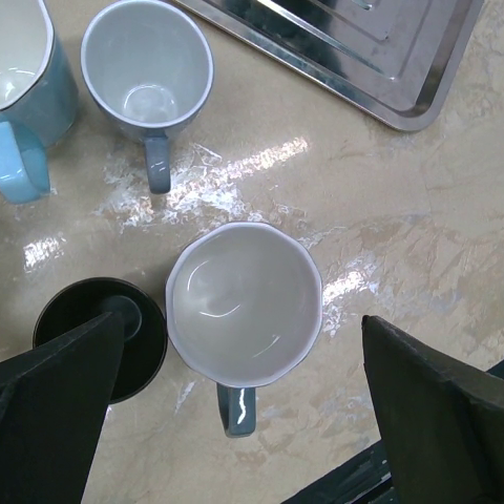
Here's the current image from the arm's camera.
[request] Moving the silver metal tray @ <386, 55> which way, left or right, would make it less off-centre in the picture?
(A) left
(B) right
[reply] (A)
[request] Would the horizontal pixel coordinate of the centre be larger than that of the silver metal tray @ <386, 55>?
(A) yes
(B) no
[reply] (B)
